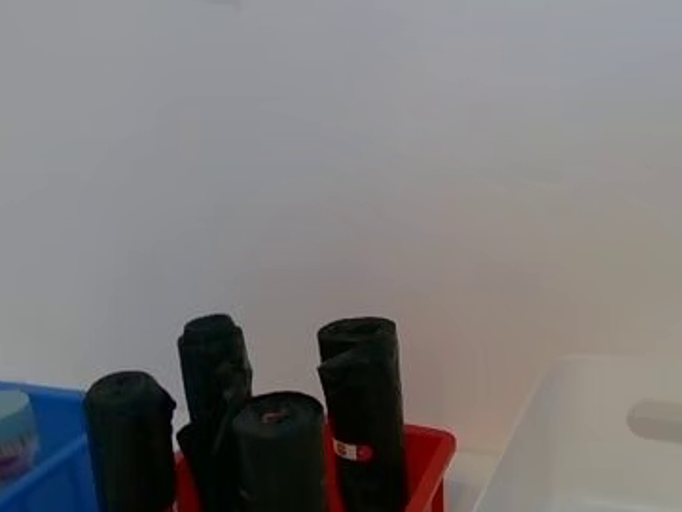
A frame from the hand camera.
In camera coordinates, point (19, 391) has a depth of 576mm.
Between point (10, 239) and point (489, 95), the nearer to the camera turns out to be point (489, 95).
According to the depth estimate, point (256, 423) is 342mm from the camera.
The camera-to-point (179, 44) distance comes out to 610mm.
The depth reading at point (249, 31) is 584mm.
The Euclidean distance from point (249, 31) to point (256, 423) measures 343mm.
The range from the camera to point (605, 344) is 537mm.
